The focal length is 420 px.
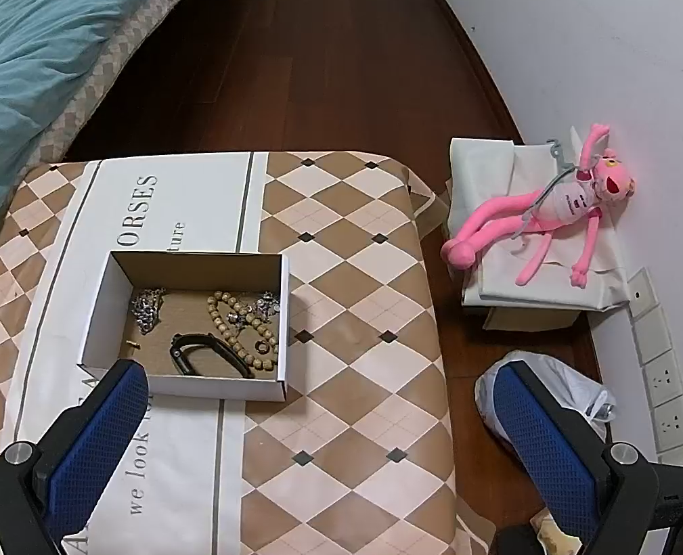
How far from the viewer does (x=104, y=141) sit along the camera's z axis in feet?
3.76

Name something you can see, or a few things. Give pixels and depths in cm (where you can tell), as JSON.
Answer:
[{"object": "pink plush toy", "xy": [554, 210], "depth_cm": 78.0}, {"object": "table", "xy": [357, 325], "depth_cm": 42.0}, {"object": "wooden bead bracelet", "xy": [231, 325]}, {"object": "plastic bag", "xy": [559, 386]}, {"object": "shallow cardboard box", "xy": [99, 313], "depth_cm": 33.7}, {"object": "silver chain", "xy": [147, 307]}]

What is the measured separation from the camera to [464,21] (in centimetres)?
154.4

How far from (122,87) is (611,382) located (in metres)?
1.78

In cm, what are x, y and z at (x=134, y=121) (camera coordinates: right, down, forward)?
(-69.0, -51.3, 120.2)

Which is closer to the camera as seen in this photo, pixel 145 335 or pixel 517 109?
pixel 145 335

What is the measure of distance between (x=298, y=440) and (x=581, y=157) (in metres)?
0.77

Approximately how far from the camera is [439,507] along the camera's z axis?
0.32 meters

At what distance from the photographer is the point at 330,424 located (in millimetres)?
367

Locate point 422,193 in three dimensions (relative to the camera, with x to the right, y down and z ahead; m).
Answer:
(0.119, -0.122, 0.594)

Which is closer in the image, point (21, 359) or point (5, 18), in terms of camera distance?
point (21, 359)

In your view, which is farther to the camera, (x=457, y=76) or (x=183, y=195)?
(x=457, y=76)

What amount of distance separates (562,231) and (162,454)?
2.773 ft

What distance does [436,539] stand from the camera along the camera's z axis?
1.001 ft

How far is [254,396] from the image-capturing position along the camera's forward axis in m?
0.35

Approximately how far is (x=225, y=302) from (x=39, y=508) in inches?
14.39

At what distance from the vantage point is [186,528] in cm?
30.2

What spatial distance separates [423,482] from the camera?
1.103ft
